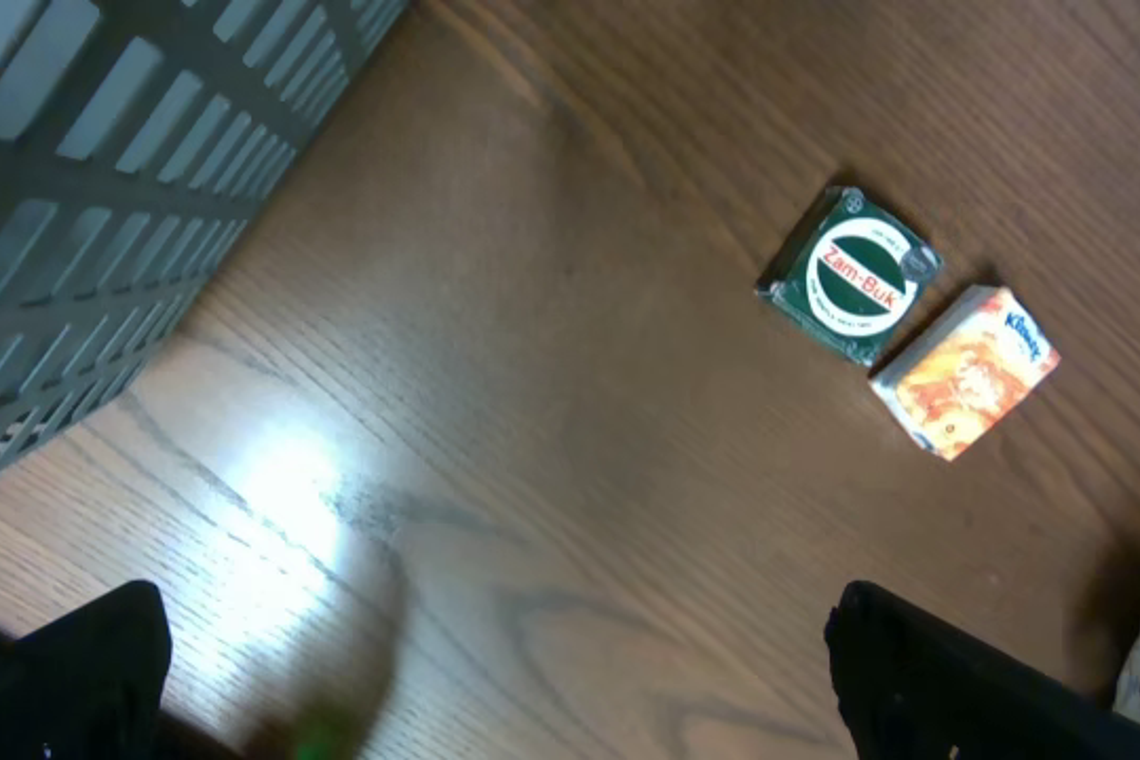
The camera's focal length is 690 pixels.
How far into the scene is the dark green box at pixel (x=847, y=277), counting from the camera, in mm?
Approximately 327 mm.
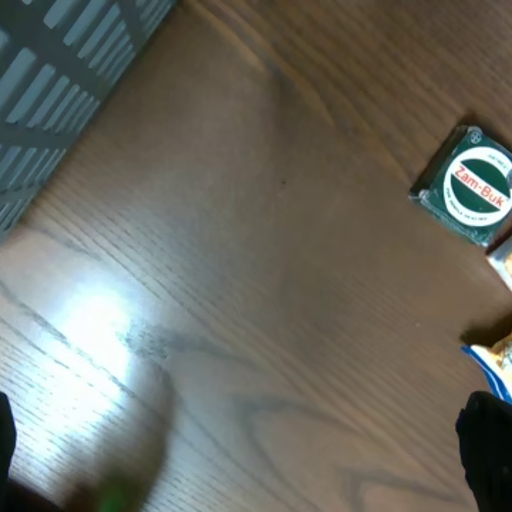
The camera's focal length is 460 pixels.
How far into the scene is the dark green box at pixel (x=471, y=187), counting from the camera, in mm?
Approximately 327 mm.
